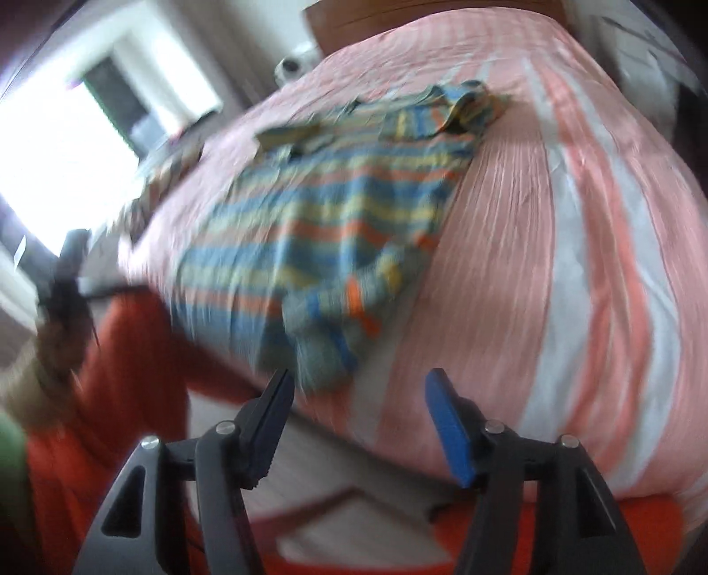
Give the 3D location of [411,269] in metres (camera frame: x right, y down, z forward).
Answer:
(0.036, -0.023, 0.181)

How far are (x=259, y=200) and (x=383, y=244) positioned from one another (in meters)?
0.200

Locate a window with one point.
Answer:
(66, 146)

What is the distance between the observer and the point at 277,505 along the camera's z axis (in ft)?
1.982

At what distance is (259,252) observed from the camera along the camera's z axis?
0.257 metres

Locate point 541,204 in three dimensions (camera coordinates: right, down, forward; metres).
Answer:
(0.145, -0.079, 0.170)

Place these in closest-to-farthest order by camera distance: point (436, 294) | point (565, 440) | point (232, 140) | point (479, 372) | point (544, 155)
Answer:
point (565, 440), point (479, 372), point (436, 294), point (544, 155), point (232, 140)

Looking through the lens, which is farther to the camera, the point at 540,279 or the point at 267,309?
the point at 267,309

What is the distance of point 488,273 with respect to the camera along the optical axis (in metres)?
0.159

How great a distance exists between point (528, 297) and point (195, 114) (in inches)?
124.40

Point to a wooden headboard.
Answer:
(398, 17)

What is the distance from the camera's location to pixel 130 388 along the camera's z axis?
0.831 feet

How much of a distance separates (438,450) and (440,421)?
0.258ft

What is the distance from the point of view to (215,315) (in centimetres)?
27.0

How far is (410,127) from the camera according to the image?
0.294 metres

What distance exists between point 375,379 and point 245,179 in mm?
370

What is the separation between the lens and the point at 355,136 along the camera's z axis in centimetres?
32.5

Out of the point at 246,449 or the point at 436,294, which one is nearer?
the point at 246,449

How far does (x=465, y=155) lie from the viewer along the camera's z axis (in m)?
0.232
